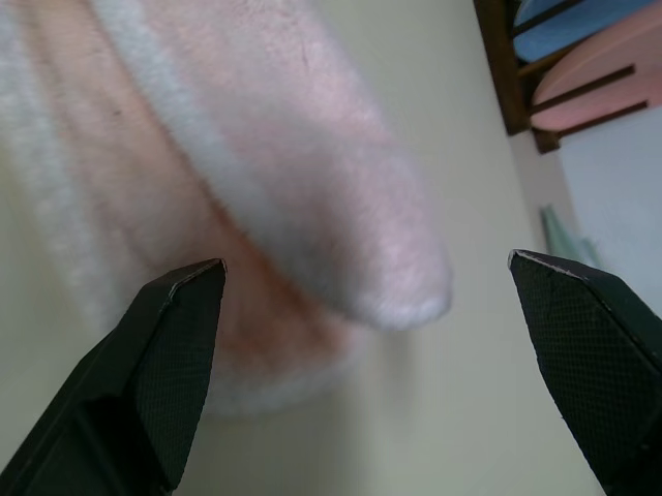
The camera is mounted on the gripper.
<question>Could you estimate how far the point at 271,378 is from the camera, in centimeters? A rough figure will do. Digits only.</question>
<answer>11</answer>
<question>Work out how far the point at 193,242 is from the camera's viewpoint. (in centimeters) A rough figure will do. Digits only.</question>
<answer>10</answer>
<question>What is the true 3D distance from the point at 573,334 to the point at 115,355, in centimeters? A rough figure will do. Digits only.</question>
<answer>8</answer>
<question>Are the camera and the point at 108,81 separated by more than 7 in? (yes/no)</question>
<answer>no</answer>
